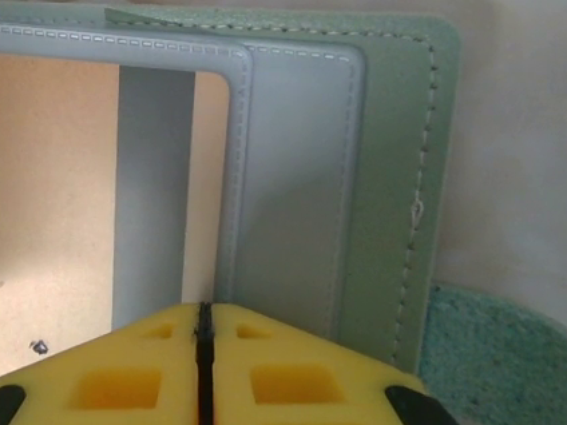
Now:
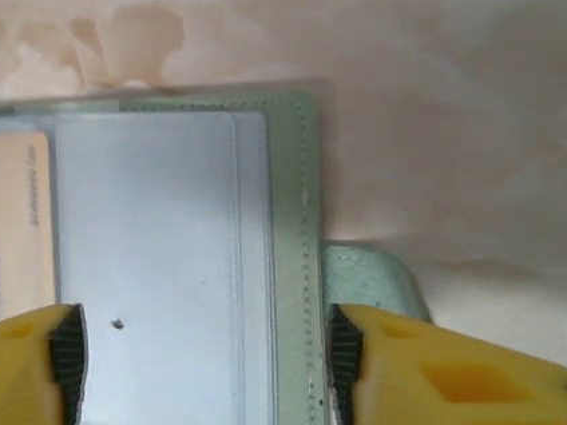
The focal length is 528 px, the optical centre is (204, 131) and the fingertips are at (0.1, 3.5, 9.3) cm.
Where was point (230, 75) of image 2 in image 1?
out of view
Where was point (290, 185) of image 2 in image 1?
[393, 183]
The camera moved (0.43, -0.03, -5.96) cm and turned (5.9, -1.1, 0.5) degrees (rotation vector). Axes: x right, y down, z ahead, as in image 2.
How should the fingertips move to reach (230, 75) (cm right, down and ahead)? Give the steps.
Same point in image 1: out of view, so can't triangulate
Estimated depth ≈ 14.8 cm
Right of the camera = (x - centre x) × depth / focal length = (230 - 204) × 14.8 / 528 = 0.7 cm
Down from the camera = (y - centre y) × depth / focal length = (75 - 131) × 14.8 / 528 = -1.6 cm
From the fingertips = (right, down, depth) - fingertips = (0.7, -1.6, 14.8) - (0.1, 3.5, 9.3) = (0.6, -5.1, 5.5) cm
Would closing now pinch that exact spot? no
